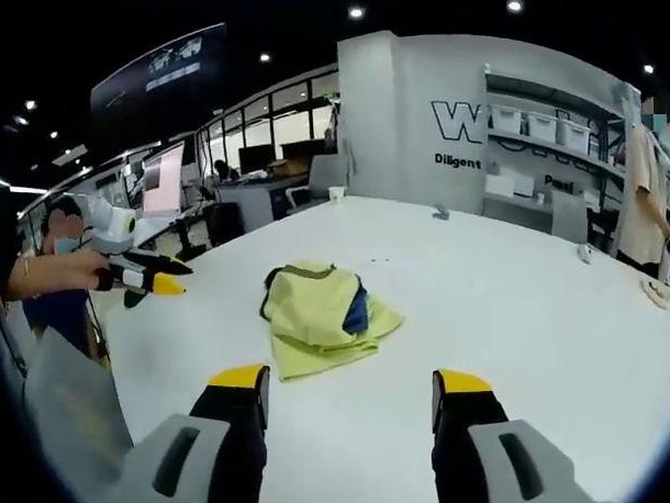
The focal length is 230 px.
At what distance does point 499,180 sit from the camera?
154.7 centimetres

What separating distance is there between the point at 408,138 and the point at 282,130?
2.60m

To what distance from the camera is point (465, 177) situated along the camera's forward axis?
7.262 ft

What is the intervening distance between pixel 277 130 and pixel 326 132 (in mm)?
2011

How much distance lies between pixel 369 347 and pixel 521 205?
1.95m

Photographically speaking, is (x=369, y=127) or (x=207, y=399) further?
(x=369, y=127)

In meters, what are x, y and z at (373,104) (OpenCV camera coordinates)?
(0.429, -1.688, 2.254)

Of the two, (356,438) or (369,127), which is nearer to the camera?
(356,438)

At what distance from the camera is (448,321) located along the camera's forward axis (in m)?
0.34

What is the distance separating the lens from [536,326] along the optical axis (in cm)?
28.4

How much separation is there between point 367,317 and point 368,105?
2.67m

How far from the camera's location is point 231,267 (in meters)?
0.56

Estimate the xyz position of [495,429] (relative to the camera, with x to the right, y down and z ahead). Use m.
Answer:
(0.050, 0.055, 0.042)

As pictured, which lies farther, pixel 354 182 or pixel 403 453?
pixel 354 182

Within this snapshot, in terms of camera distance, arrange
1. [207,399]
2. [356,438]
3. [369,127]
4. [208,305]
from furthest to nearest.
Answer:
[369,127]
[208,305]
[356,438]
[207,399]

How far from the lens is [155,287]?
0.27m

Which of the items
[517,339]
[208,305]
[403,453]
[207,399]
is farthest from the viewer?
[208,305]

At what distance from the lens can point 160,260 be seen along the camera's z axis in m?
0.29

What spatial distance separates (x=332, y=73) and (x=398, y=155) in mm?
2089

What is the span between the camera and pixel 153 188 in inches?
26.22

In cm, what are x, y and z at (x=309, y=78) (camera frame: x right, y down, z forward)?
(-47.5, -305.5, 324.2)

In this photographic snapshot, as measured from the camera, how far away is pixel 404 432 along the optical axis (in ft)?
0.61

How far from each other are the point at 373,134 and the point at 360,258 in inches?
90.72
